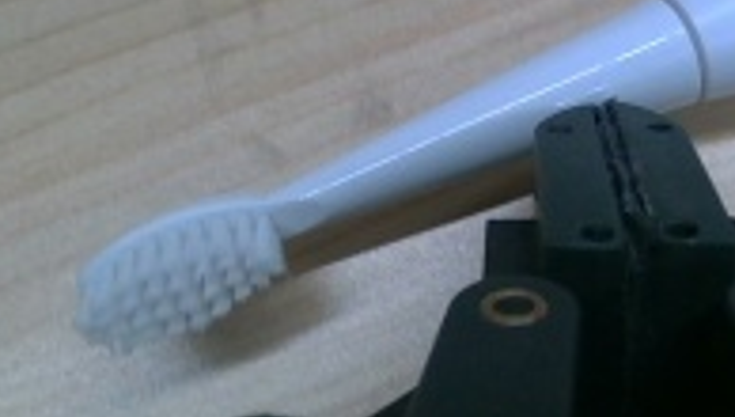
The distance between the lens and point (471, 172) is 106 mm.
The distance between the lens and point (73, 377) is 118 mm.
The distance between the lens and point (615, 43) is 93 mm.
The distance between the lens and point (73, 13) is 131 mm.
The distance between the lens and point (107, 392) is 117 mm.
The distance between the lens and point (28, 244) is 123 mm.
